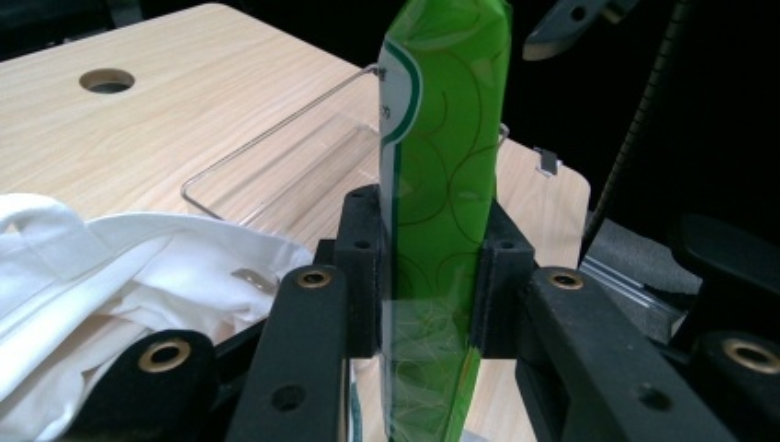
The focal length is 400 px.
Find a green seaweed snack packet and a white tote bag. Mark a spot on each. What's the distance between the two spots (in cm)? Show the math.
Green seaweed snack packet: pixel (446, 48), depth ≈ 6.8 cm
White tote bag: pixel (114, 279), depth ≈ 21.0 cm
Difference across the image ≈ 16.6 cm
Depth difference = 21.0 − 6.8 = 14.2 cm
Distance = √(difference across the image² + depth difference²) = √(16.6² + 14.2²) = 21.8 cm
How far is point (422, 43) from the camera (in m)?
0.068
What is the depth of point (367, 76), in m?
0.547
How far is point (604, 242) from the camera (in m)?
1.337
